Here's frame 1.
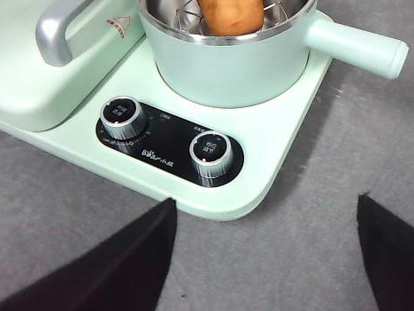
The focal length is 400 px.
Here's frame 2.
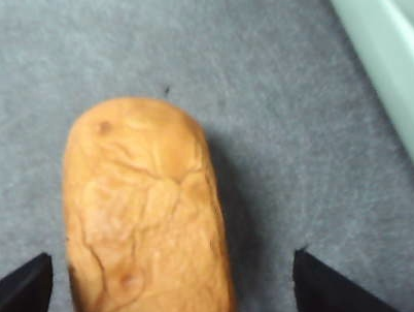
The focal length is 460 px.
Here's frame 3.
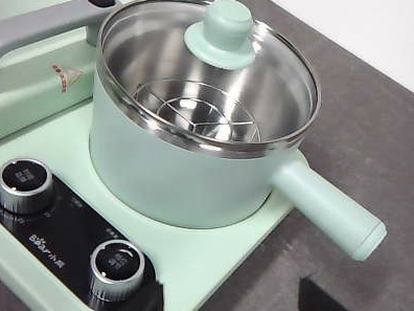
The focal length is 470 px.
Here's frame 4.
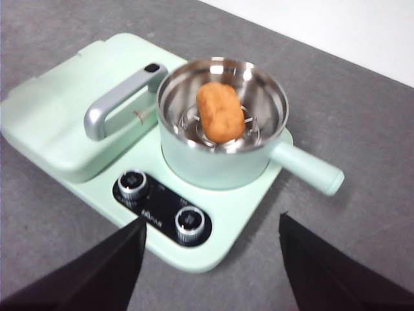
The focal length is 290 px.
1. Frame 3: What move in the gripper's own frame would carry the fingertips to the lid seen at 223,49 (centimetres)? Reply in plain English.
It needs 0.5 cm to the left, 4.2 cm up and 21.1 cm forward.
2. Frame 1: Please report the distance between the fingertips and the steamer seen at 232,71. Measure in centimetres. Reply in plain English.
Around 20.9 cm to the steamer seen at 232,71.
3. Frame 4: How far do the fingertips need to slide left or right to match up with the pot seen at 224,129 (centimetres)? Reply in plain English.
That's 1.3 cm to the right.
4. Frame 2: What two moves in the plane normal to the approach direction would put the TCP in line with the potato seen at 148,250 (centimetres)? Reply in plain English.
Shift it 0.7 cm to the left and 0.6 cm up.
